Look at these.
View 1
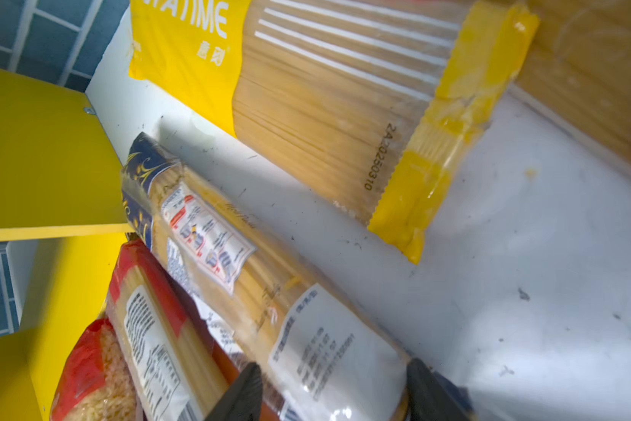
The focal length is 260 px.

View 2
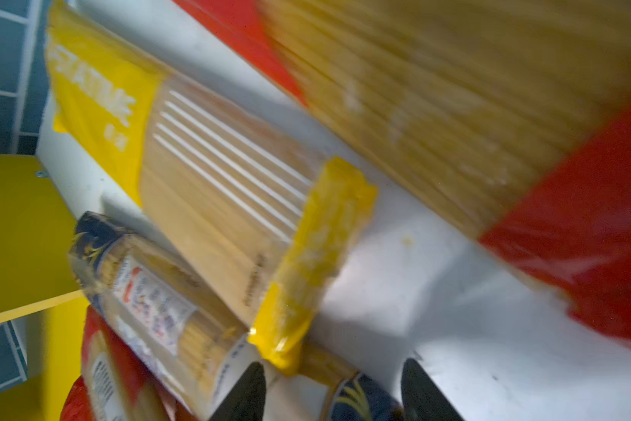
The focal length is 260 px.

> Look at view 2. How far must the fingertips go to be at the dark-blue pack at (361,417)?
1.9cm
